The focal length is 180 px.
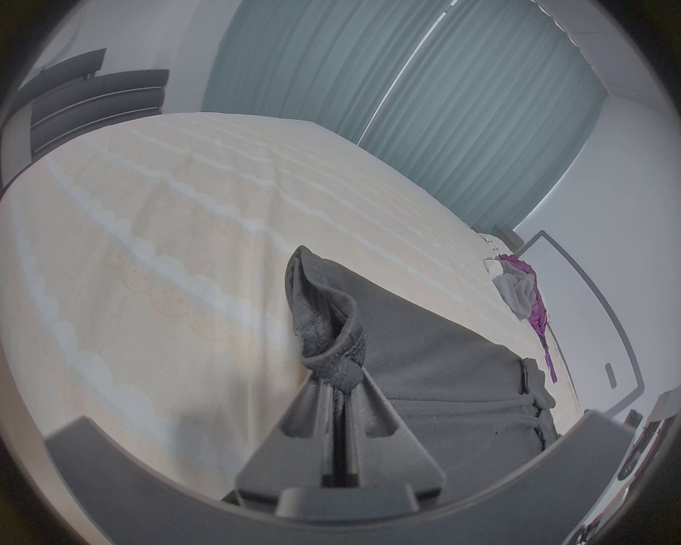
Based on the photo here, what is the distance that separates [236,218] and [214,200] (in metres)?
0.031

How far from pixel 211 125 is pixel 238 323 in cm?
45.1

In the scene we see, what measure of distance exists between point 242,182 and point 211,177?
0.036 m

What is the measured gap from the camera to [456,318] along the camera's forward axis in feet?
0.732

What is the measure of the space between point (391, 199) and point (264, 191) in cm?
34.7

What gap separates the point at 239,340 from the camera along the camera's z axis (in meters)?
0.092

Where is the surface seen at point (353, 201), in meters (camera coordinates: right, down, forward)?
(0.022, -0.121, 0.300)

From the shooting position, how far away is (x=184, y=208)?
0.121 metres

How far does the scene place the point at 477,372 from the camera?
15.6cm

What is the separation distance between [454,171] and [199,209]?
175.4cm

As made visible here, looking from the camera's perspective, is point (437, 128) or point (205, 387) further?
point (437, 128)

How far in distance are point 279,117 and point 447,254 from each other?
172.0 centimetres

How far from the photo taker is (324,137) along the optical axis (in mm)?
694

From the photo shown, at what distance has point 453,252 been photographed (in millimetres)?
428

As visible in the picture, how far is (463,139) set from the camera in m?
1.084

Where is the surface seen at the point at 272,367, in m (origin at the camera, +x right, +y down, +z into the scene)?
(-0.038, 0.053, 0.092)

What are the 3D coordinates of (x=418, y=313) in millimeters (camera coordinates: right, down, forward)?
(74, 38, 164)

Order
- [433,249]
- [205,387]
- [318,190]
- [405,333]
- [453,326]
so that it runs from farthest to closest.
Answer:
[433,249]
[318,190]
[453,326]
[405,333]
[205,387]

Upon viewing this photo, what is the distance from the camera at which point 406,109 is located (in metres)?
1.051

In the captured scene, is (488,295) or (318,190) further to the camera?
(488,295)

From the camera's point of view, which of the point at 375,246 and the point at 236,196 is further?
the point at 375,246

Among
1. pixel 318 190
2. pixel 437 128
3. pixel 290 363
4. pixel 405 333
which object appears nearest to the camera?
pixel 290 363

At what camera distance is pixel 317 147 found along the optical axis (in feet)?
1.582
